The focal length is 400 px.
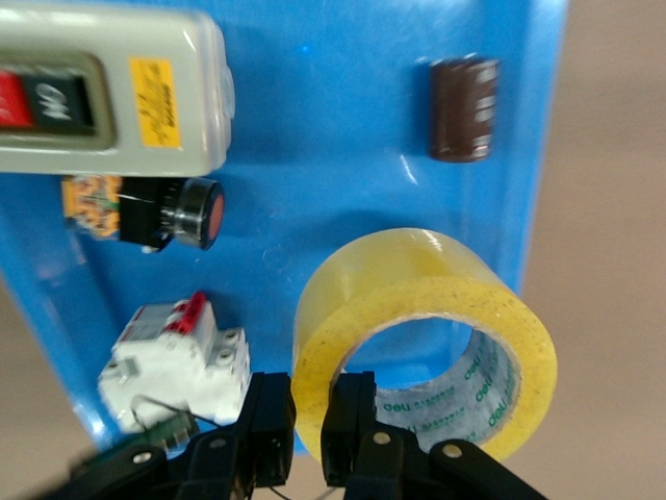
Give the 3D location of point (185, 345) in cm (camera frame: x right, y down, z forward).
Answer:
(-8.1, 4.9, 21.7)

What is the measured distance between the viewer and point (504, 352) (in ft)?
0.486

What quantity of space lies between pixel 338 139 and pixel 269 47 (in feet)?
0.173

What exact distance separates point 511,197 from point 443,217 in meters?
0.041

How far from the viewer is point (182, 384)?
229 mm

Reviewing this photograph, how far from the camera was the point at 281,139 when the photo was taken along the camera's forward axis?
8.01 inches

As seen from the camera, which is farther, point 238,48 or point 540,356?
point 238,48

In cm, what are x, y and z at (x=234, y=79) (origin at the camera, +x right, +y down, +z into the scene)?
(-4.8, -8.3, 19.0)

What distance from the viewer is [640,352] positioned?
29.1 centimetres

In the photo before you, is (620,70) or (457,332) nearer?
(620,70)

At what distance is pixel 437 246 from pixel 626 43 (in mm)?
151

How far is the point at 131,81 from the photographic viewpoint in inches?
5.51

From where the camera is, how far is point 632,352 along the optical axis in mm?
290

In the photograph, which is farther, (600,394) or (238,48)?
(600,394)

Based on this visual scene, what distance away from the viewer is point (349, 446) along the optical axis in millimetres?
117

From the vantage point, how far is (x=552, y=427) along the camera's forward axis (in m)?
0.326

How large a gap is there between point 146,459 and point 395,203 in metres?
0.168

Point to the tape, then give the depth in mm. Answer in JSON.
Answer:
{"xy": [426, 335], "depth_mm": 268}
